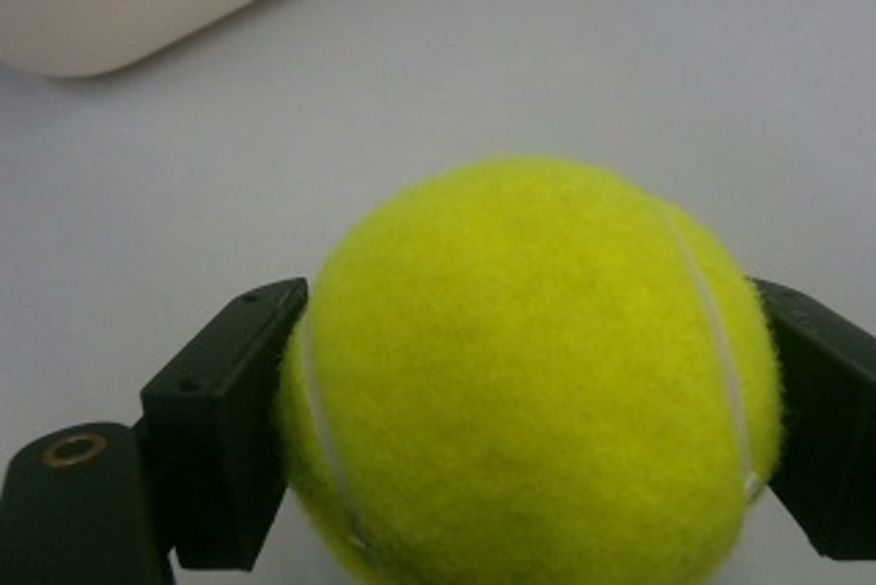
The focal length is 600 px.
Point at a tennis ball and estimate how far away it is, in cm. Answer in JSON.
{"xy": [531, 388], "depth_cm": 6.4}
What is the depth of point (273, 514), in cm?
8.3
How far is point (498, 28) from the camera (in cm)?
17.0
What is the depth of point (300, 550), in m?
0.12
